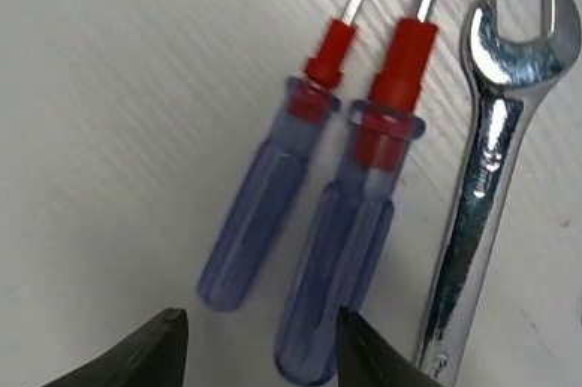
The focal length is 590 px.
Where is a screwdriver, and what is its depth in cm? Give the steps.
Pixel: (276, 175)
Edge pixels: (285, 88), (336, 110)
Apparent size = sqrt((336 - 285)^2 + (110 - 88)^2) = 56 px
True size: about 1.5 cm
Depth = focal length * true size / apparent size = 590 * 1.5 / 56 = 15.8 cm
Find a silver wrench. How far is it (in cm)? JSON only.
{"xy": [512, 76], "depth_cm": 15.6}
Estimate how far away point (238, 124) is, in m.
0.166
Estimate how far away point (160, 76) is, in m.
0.164
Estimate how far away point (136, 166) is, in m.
0.172
